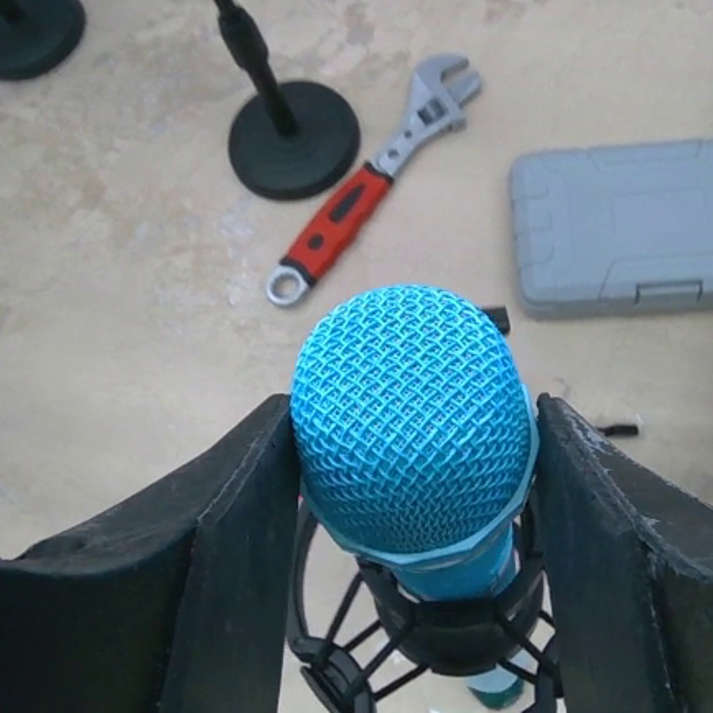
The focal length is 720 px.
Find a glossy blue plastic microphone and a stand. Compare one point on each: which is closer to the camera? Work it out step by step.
Glossy blue plastic microphone: pixel (410, 396), depth ≈ 12.6 cm
Stand: pixel (293, 132), depth ≈ 57.4 cm
Compare the depths: 12.6 < 57.4
Answer: glossy blue plastic microphone
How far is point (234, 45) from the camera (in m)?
0.468
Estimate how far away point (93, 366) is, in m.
0.551
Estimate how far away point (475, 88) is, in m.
0.584
